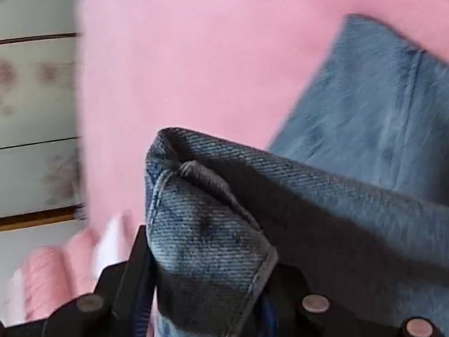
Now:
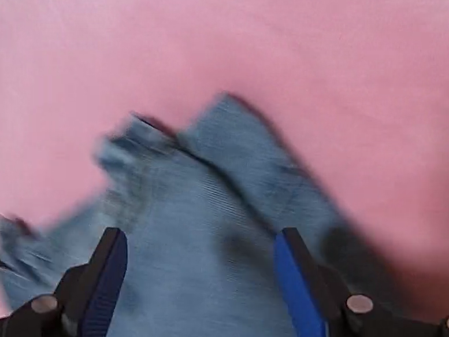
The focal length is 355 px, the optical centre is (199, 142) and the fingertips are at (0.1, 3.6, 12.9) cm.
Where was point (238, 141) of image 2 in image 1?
[367, 47]
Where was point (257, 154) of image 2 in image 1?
[385, 49]
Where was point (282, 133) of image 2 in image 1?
[397, 27]
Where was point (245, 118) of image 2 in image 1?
[368, 25]
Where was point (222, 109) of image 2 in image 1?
[349, 25]
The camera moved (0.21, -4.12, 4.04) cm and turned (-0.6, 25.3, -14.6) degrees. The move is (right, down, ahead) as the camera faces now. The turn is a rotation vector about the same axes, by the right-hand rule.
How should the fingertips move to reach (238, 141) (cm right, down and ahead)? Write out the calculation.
Same point in image 1: (367, 47)
Lens distortion: large, but it mostly cancels out here
Corrected for the turn = (367, 47) rotated by (0.6, -25.3, 14.6) degrees = (217, 75)
Parallax in y = 75 - 141 = -66 px
Pixels from centre = 75 - 142 = -67 px
Depth = (focal length * move down - pixels from centre * move ahead) / parallax = (355 * (-4.12) - (-67) * 4.04) / (-66) = (-1462.6 - (-270.68)) / (-66) = -1191.92 / (-66) = 18.1 cm
Right of the camera = (x - centre x) * depth / focal length = (238 - 199) * 18.1 / 355 = 2.0 cm
Down from the camera = (y - centre y) * depth / focal length = (141 - 142) * 18.1 / 355 = -0.1 cm
Offset = (right, down, depth) - fingertips = (2.0, -0.1, 18.1) - (0.1, 3.6, 12.9) = (1.9, -3.7, 5.2) cm
If I closed now, would that point be between the fingertips? no
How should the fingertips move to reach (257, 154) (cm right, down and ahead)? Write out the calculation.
Same point in image 1: (385, 49)
Lens distortion: large, but it mostly cancels out here
Corrected for the turn = (385, 49) rotated by (0.6, -25.3, 14.6) degrees = (230, 82)
Parallax in y = 82 - 154 = -72 px
Pixels from centre = 82 - 142 = -60 px
Depth = (focal length * move down - pixels from centre * move ahead) / parallax = (355 * (-4.12) - (-60) * 4.04) / (-72) = (-1462.6 - (-242.4)) / (-72) = -1220.2 / (-72) = 16.9 cm
Right of the camera = (x - centre x) * depth / focal length = (257 - 199) * 16.9 / 355 = 2.8 cm
Down from the camera = (y - centre y) * depth / focal length = (154 - 142) * 16.9 / 355 = 0.6 cm
Offset = (right, down, depth) - fingertips = (2.8, 0.6, 16.9) - (0.1, 3.6, 12.9) = (2.7, -3.0, 4.0) cm
If I closed now, would that point be between the fingertips? no
